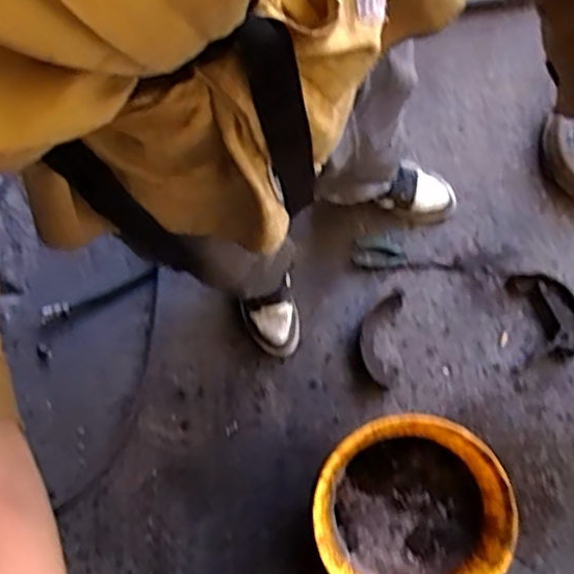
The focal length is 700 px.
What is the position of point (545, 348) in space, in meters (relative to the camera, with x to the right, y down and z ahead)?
(0.515, 0.124, 1.391)

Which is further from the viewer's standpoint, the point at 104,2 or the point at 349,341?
the point at 349,341

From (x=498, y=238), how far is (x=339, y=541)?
679 mm

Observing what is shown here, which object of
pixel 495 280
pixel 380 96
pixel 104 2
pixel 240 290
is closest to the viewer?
pixel 104 2

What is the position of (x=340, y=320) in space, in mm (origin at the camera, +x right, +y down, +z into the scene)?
(108, 69, 1411)

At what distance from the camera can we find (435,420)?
1239mm

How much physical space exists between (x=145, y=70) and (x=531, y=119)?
129.8cm

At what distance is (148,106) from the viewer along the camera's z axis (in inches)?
17.12

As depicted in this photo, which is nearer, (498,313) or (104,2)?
(104,2)

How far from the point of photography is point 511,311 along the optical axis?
1413mm

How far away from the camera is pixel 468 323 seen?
4.592 ft

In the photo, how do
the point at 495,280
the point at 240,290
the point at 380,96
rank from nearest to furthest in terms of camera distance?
the point at 380,96
the point at 240,290
the point at 495,280

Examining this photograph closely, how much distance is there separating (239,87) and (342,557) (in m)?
1.029

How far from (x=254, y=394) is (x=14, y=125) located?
1.122m

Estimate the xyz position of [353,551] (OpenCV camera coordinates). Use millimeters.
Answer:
(125, 501, 1286)

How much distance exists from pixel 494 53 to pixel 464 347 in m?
0.614

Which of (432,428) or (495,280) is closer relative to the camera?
(432,428)

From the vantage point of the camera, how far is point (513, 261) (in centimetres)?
141.5

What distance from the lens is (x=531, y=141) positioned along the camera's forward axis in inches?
57.99

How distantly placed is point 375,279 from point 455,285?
16.2 centimetres

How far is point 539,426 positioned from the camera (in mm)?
1360

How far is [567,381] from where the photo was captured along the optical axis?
4.514 feet

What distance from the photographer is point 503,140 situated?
58.19 inches
